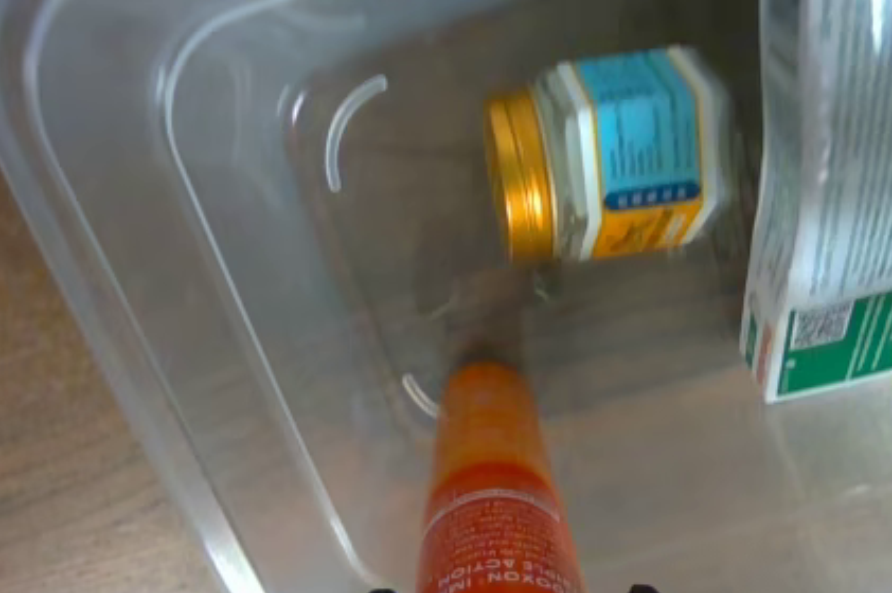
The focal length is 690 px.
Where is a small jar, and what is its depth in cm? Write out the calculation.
Position in the image: (609, 136)
Edges: (489, 173), (728, 139)
Size in the image = √((728 - 489)² + (173 - 139)²) = 241 px
True size ≈ 5.1 cm
Depth = focal length · true size / size in the image = 690 · 5.1 / 241 = 14.6 cm
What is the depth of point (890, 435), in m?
0.219
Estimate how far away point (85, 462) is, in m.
0.207
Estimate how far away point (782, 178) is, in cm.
14.6
